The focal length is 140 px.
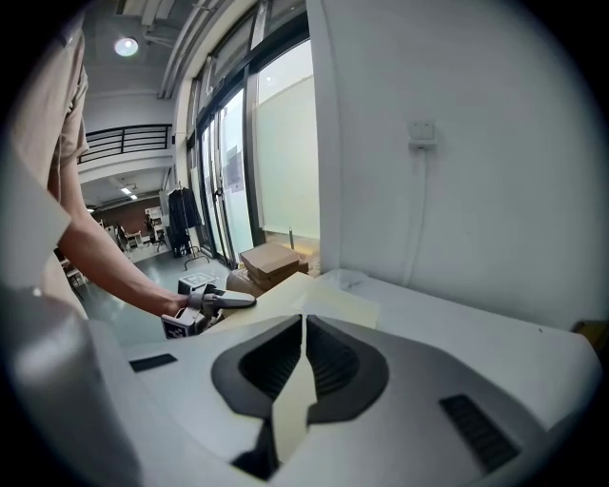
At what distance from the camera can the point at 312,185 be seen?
97.3cm

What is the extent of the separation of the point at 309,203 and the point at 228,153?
1.37 meters

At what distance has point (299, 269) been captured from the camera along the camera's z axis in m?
0.62

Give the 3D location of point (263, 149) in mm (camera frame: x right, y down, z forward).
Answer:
(-402, -884, 1176)

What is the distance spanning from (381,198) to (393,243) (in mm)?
163

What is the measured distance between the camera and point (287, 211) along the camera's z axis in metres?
1.20

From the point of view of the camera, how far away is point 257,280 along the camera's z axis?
55.2 centimetres

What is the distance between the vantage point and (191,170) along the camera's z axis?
8.642 ft

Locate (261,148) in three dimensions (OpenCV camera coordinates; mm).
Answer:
(-426, -906, 1187)

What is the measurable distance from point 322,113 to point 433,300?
0.78m

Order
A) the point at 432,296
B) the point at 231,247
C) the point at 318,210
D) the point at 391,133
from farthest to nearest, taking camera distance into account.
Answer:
1. the point at 231,247
2. the point at 318,210
3. the point at 432,296
4. the point at 391,133

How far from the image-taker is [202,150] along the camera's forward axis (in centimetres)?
203.1

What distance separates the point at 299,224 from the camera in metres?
1.15

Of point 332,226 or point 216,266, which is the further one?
point 216,266

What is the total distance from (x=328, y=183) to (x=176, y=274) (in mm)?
3190

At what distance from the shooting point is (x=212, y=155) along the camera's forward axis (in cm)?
168.7

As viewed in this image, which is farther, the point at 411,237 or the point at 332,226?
the point at 332,226

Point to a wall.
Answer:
[457, 191]
